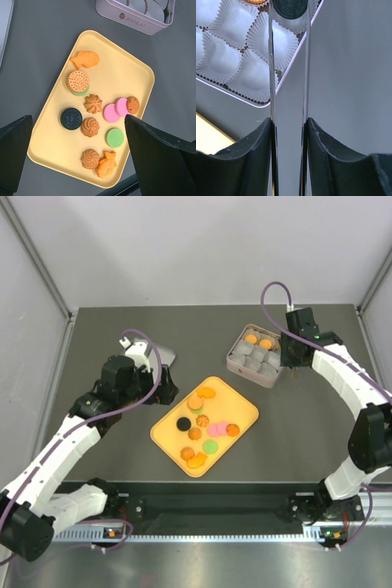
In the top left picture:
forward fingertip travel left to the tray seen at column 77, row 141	67 mm
